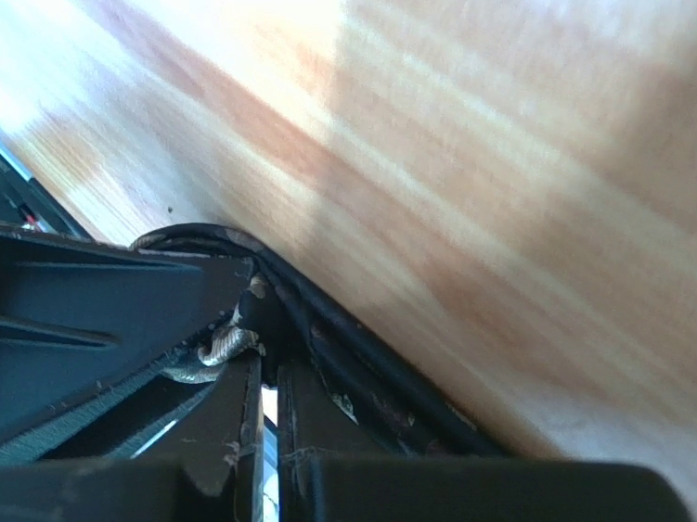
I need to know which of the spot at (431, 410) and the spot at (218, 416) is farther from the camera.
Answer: The spot at (431, 410) is the more distant one.
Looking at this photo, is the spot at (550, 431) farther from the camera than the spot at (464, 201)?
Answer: Yes.
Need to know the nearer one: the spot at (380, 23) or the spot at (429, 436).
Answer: The spot at (380, 23) is closer to the camera.
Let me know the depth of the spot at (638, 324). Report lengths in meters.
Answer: Roughly 0.067 metres from the viewpoint.
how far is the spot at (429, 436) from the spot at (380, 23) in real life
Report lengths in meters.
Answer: It comes to 0.084 metres.
